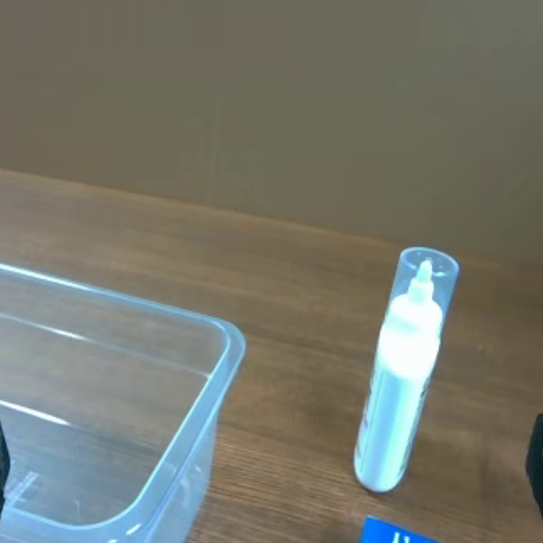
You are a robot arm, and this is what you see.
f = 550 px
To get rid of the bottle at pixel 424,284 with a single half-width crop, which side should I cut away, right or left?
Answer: right
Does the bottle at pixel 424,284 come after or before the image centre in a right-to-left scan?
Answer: before
